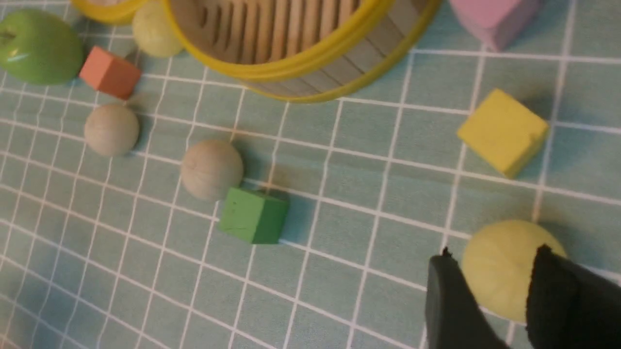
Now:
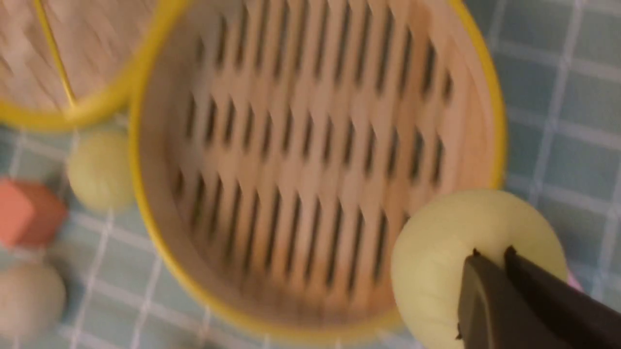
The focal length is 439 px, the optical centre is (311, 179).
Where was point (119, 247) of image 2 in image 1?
[174, 86]
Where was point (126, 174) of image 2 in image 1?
[172, 20]
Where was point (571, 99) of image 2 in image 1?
out of view
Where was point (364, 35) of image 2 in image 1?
out of view
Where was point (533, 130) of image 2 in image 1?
out of view
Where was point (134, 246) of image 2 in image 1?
[184, 84]
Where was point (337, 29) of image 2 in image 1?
out of view
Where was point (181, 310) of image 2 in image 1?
[216, 125]
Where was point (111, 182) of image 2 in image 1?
[161, 26]
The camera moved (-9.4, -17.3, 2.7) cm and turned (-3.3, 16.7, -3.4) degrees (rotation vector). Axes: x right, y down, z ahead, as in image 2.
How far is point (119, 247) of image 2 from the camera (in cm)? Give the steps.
Same point in image 1: (174, 86)
Lens distortion: small
Without the rotation = (174, 86) rotated by (3.3, -16.7, 3.4) degrees = (19, 29)
Parallax in y = 29 - 247 = -218 px
Pixels from centre = 29 - 179 = -150 px
Depth = (focal length * move down - pixels from centre * move ahead) / parallax = (439 * (-17.3) - (-150) * 2.7) / (-218) = (-7594.7 - (-405)) / (-218) = -7189.7 / (-218) = 33.0 cm
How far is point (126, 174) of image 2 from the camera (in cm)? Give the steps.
Same point in image 1: (172, 20)
Lens distortion: small
Without the rotation = (172, 20) rotated by (3.3, -16.7, 3.4) degrees = (19, -50)
Parallax in y = -50 - 174 = -224 px
Pixels from centre = -50 - 179 = -229 px
Depth = (focal length * move down - pixels from centre * move ahead) / parallax = (439 * (-17.3) - (-229) * 2.7) / (-224) = (-7594.7 - (-618.3)) / (-224) = -6976.4 / (-224) = 31.1 cm
